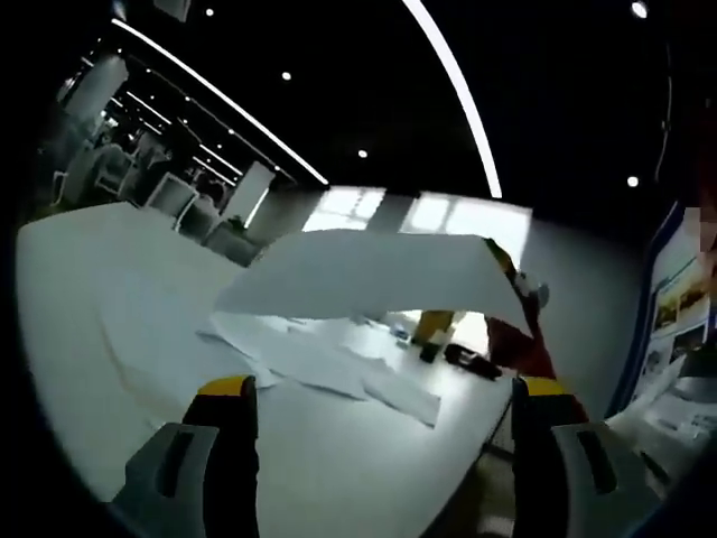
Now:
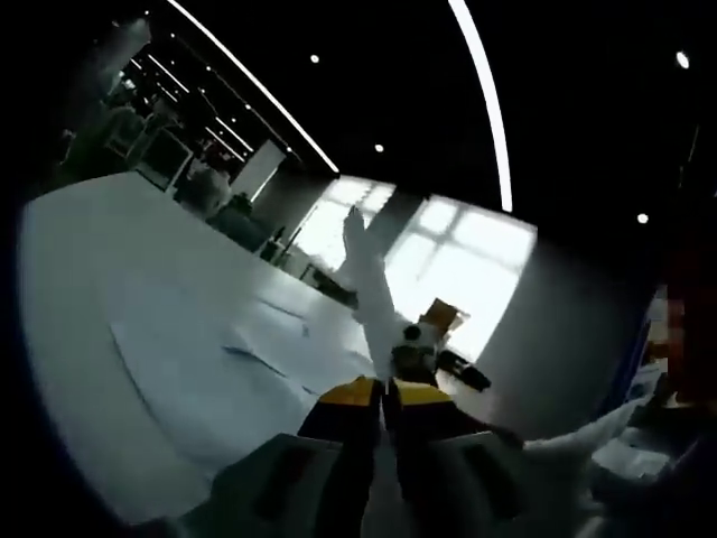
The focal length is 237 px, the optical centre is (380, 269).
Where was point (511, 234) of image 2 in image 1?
[506, 220]
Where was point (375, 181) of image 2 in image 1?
[365, 187]
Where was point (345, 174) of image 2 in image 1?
[335, 184]
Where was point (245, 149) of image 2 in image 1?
[235, 174]
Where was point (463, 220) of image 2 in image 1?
[455, 212]
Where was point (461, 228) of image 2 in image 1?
[454, 220]
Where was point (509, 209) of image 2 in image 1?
[498, 195]
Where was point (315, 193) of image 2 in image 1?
[308, 207]
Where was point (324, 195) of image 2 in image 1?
[317, 208]
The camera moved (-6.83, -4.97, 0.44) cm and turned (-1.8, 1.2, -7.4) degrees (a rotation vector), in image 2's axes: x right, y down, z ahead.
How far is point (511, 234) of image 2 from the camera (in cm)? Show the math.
In image 1: (506, 220)
Lens distortion: too large to triangulate
Depth by eye ~ 258.4 cm
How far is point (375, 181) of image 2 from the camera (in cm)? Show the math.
In image 1: (365, 187)
Lens distortion: small
Corrected for the turn = (365, 187) rotated by (1.8, -1.2, 7.4) degrees = (371, 177)
Parallax in x = 371 - 375 = -4 px, too small to triangulate
Depth by eye ~ 412.7 cm
